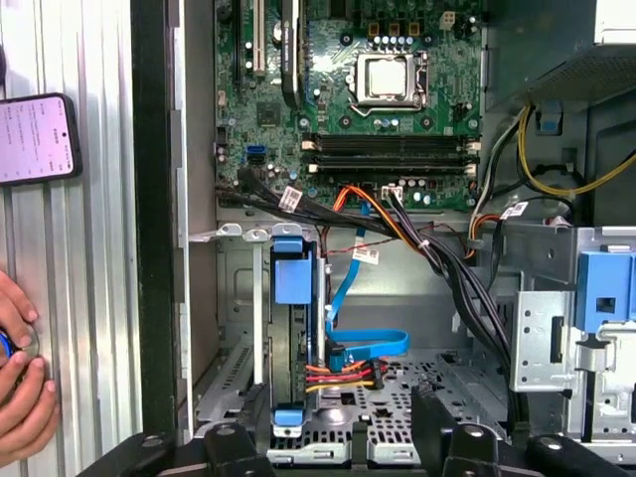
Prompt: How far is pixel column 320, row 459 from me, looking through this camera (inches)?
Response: 9.0 in.

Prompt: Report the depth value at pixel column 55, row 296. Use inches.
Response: 15.6 in.

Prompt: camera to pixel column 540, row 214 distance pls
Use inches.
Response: 14.1 in.

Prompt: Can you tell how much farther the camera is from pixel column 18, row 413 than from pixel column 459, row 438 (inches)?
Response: 10.2 in.

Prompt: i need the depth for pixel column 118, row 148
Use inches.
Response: 15.0 in.

